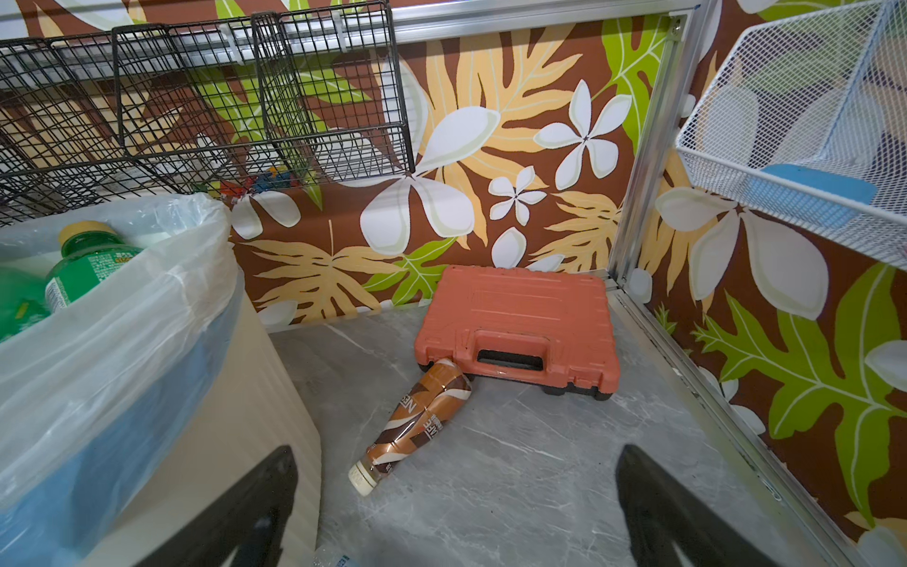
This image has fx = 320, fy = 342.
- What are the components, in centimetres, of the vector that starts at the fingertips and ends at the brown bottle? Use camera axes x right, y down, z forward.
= (-3.5, 9.5, 26.9)
